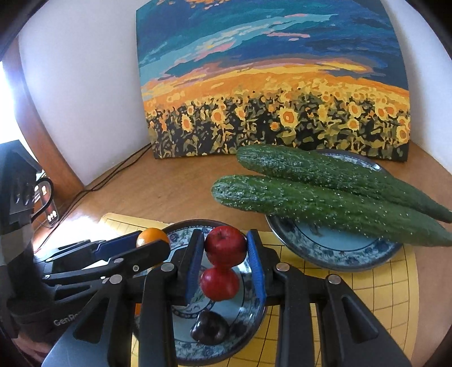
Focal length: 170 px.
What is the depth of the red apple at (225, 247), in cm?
11.9
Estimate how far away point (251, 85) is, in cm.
21.9
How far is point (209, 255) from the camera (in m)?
0.114
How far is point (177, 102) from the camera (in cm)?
27.4
